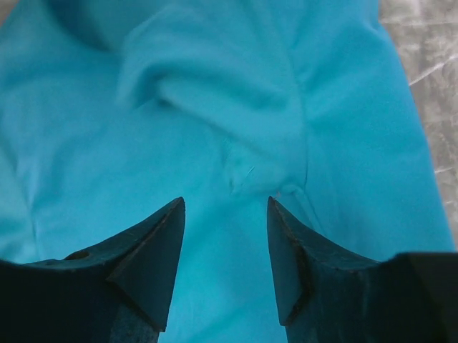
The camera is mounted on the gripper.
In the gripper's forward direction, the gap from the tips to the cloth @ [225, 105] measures 0.079 m.
